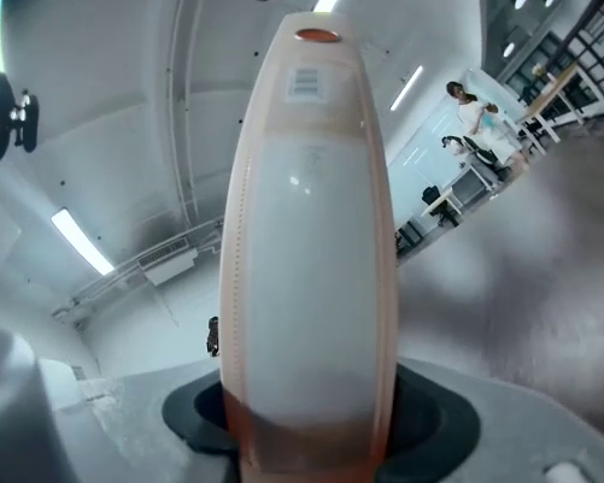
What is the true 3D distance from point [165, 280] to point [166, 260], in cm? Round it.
roughly 54 centimeters

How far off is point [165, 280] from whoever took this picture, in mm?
roughly 3044 millimeters

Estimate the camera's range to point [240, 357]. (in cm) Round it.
roughly 6 centimeters

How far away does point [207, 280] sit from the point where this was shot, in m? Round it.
roughly 3.49 meters

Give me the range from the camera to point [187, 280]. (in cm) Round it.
roughly 334 centimeters

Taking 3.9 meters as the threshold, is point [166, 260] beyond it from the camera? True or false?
false

